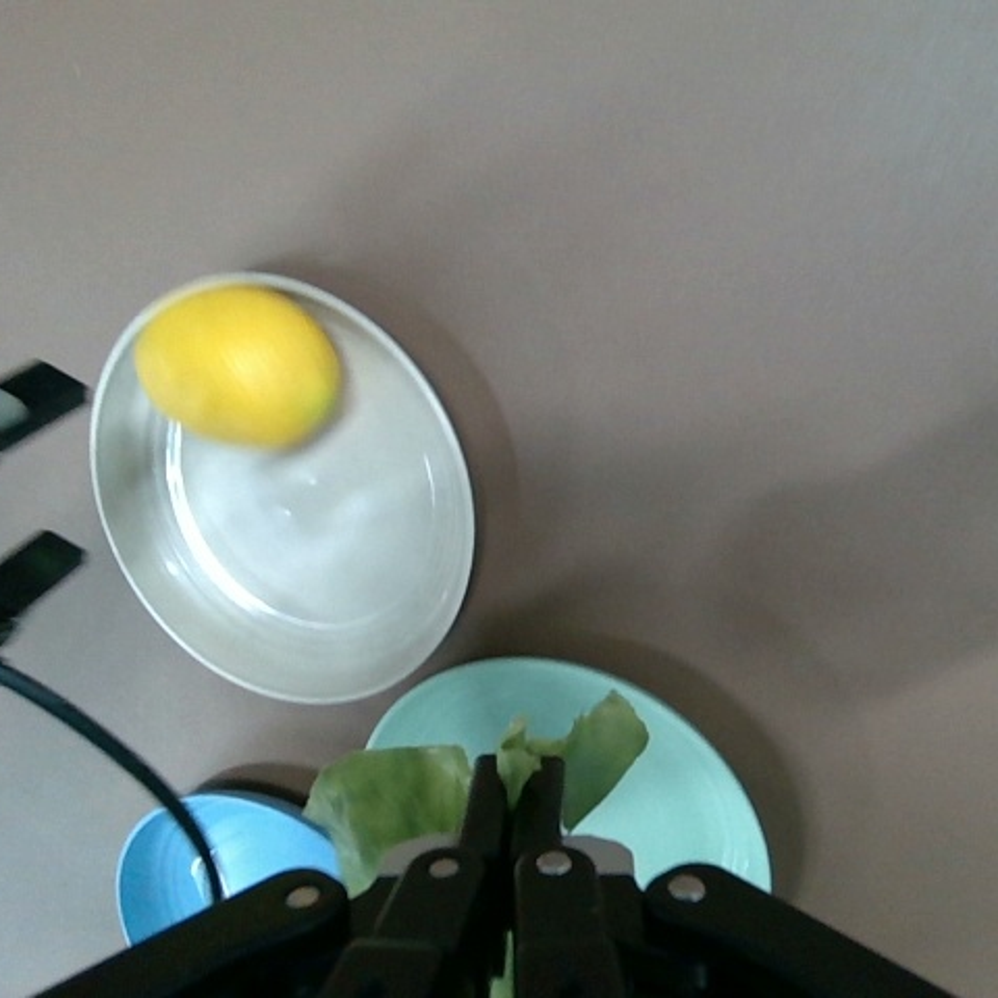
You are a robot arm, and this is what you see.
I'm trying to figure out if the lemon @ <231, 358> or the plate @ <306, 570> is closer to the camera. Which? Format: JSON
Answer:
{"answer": "lemon"}
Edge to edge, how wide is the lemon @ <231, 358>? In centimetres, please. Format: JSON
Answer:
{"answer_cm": 8.4}
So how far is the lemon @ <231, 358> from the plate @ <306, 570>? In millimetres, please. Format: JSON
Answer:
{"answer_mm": 105}
